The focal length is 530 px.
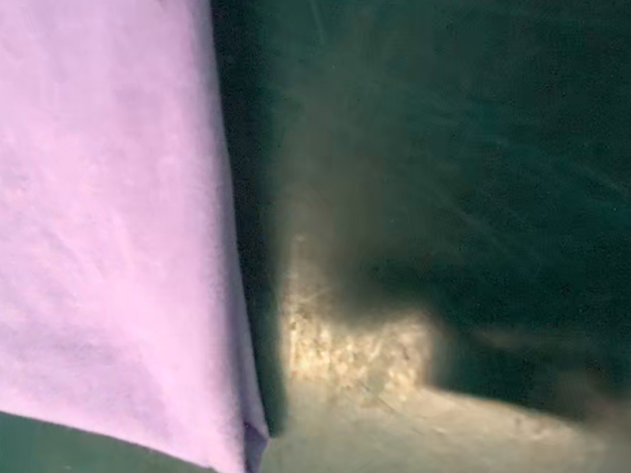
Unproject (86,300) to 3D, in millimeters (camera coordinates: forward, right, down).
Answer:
(128, -57, 15)

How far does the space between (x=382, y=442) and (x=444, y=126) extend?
6.6 centimetres

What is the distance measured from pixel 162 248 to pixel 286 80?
0.043m

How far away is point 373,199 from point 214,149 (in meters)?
0.033

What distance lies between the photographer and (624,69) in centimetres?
8.7

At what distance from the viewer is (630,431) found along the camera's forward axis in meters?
0.102

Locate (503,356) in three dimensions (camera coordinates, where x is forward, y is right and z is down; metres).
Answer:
(0.106, 0.035, 0.021)

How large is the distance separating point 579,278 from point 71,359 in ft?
0.396

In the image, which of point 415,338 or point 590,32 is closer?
point 590,32

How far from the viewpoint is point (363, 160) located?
0.104 meters

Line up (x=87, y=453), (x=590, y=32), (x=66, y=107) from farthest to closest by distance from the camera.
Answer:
(x=87, y=453)
(x=66, y=107)
(x=590, y=32)

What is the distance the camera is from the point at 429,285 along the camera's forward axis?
107mm

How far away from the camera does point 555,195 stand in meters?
0.095

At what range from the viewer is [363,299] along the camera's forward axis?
0.112m

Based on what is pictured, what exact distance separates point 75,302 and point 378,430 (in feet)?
0.259

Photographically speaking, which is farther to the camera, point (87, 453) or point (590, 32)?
point (87, 453)

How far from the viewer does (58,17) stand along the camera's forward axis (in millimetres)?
101

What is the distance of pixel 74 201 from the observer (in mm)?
116

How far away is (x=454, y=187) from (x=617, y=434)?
0.170ft

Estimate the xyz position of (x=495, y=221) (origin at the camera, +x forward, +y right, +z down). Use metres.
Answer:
(0.099, 0.031, -0.002)

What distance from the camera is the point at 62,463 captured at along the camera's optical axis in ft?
0.539

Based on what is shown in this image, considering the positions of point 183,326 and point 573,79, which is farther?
point 183,326

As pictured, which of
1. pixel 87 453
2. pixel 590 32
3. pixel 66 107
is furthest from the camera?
pixel 87 453
